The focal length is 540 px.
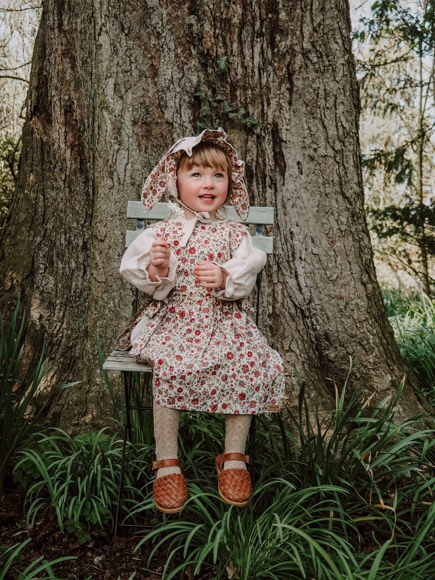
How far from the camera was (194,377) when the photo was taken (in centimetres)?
216

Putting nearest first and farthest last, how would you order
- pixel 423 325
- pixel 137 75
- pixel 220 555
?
pixel 220 555 → pixel 137 75 → pixel 423 325

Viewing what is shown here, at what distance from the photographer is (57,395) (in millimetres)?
3066

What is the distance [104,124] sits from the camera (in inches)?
115

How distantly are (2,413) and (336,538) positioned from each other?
1566mm

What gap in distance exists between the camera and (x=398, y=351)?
10.9 ft

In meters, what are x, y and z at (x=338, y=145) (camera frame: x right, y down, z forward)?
(0.69, -0.82, 3.10)

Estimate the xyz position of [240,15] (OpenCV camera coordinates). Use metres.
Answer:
(0.12, -1.47, 2.91)

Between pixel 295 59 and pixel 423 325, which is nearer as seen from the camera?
pixel 295 59

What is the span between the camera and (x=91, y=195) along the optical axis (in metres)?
3.20

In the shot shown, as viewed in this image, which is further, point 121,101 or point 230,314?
point 121,101

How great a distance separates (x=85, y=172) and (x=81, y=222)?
30cm

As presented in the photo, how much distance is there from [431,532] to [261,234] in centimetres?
157

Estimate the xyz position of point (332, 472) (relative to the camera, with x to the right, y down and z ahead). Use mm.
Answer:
(492, 782, 2334)

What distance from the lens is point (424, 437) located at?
295cm

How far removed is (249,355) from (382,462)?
79cm

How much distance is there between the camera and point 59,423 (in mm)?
2924

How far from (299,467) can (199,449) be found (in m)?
0.52

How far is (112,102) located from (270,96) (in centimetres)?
86

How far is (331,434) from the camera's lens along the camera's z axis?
296cm

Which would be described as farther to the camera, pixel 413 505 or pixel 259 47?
pixel 259 47

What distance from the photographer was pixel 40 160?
342 centimetres

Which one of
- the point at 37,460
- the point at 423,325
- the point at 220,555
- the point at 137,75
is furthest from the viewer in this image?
the point at 423,325
